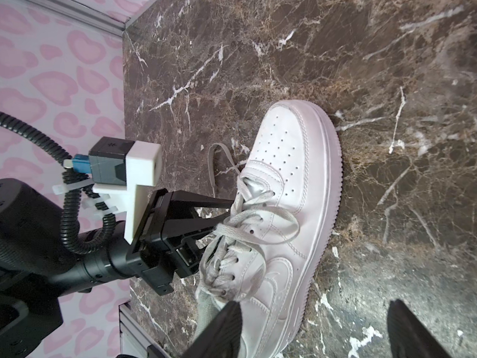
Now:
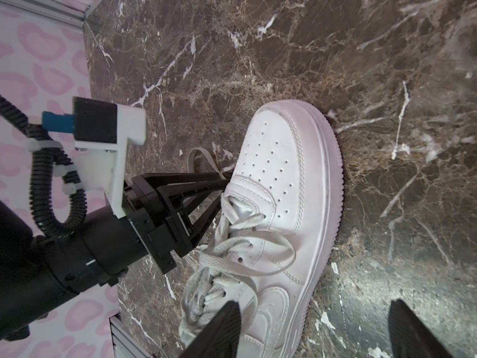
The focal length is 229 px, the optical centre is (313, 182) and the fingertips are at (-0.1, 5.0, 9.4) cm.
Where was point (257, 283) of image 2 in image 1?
[266, 253]
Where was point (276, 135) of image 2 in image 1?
[285, 126]
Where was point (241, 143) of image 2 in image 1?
[256, 135]
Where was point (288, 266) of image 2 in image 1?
[293, 239]
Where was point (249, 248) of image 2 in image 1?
[260, 221]
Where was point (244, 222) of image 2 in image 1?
[256, 198]
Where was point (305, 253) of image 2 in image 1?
[308, 229]
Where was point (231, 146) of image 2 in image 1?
[248, 142]
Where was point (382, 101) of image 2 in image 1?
[382, 103]
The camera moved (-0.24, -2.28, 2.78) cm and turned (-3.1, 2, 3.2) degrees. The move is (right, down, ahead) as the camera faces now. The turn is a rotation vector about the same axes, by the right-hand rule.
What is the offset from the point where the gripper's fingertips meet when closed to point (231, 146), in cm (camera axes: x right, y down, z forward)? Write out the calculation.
Match in image 1: (248, 142)
Lens distortion: small
Without the rotation = (248, 142) rotated by (3.1, -2, -3.2) degrees = (236, 133)
Disparity in y = 133 - 146 = -13 px
Pixels from centre = 133 - 182 = -49 px
Depth = (focal length * move down - pixels from centre * move ahead) / disparity = (229 * (-2.28) - (-49) * 2.78) / (-13) = (-522.12 - (-136.22)) / (-13) = -385.9 / (-13) = 29.7 cm
Right of the camera: about -10.7 cm
Down from the camera: about -4.3 cm
From the fingertips = (right, down, depth) - fingertips = (-10.7, -4.3, 29.7) - (-0.1, 5.0, 9.4) = (-10.6, -9.3, 20.3) cm
Between the fingers? no
